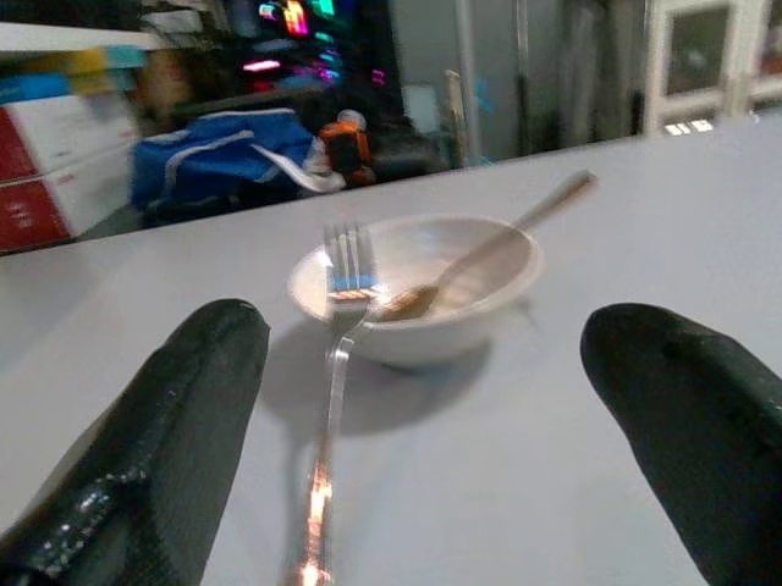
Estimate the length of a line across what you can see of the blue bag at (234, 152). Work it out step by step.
Actual span ≈ 12.8 cm
Edges: (230, 113), (238, 190)
Apparent span = sqrt((238 - 230)^2 + (190 - 113)^2) = 77 px
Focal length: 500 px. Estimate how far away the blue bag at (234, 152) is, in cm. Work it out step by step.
Distance from the camera = focal length * actual span / apparent span = 500 * 12.8 / 77 = 83.1 cm
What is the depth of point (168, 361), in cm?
7.5
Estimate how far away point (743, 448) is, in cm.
6.3
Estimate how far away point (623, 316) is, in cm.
9.2
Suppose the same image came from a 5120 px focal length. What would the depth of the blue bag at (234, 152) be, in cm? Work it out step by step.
Distance from the camera = focal length * actual span / apparent span = 5120 * 12.8 / 77 = 851.1 cm
